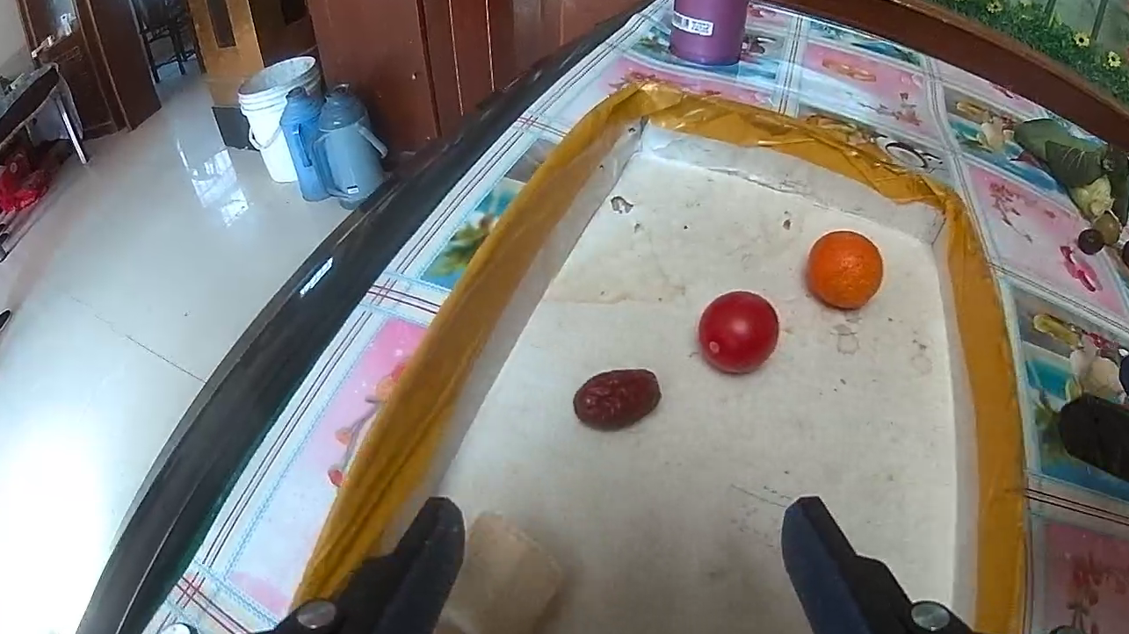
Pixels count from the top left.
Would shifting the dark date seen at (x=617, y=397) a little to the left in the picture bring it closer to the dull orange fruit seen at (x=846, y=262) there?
no

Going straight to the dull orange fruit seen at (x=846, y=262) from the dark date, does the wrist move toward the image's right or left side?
right

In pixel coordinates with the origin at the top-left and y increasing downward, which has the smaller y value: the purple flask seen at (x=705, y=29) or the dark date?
the purple flask

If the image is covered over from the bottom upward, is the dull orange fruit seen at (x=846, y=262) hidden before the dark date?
no

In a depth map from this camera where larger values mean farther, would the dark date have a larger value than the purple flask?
no

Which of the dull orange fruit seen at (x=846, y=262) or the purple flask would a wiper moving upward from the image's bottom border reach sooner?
the dull orange fruit

